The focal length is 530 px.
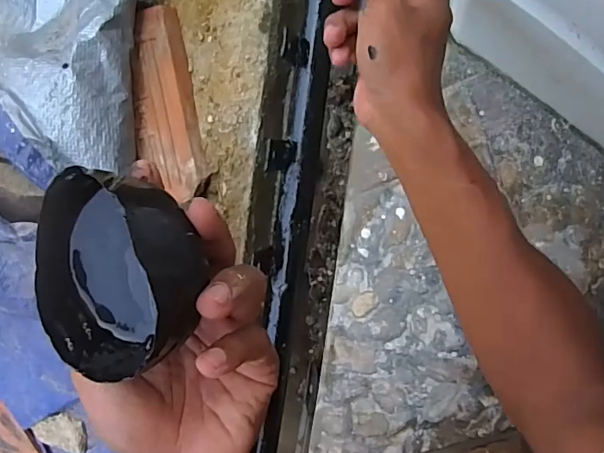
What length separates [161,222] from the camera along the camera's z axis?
20.6 centimetres

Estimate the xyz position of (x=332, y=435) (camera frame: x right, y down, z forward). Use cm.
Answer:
(4.0, 26.9, 64.9)

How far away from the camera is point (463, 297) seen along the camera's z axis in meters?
0.34

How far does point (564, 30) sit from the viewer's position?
0.33m

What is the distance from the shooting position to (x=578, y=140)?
517 millimetres

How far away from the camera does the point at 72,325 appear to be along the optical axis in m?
0.23

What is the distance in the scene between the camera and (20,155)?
576mm

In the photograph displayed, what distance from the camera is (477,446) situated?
580 mm

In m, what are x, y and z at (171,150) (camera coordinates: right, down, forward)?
(-0.163, -0.095, 0.647)

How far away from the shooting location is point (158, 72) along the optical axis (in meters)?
0.65

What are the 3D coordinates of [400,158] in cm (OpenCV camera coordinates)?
(5.9, -4.1, 31.6)

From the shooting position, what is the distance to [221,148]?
66.2cm
